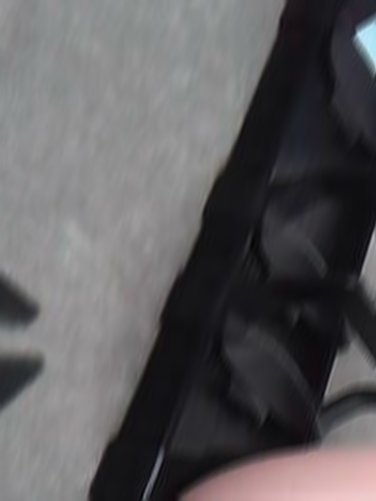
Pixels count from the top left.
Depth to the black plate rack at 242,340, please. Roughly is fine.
14 inches
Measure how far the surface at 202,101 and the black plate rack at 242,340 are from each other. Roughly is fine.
4 inches
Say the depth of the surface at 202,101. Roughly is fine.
15 inches
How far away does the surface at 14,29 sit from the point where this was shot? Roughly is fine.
11 inches
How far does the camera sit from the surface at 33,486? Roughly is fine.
11 inches
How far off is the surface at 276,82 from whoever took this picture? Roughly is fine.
16 inches
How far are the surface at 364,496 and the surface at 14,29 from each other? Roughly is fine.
7 inches
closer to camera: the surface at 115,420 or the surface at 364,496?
The surface at 364,496
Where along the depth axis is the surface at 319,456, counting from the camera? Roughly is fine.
10 inches
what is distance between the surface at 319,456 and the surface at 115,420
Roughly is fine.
4 inches
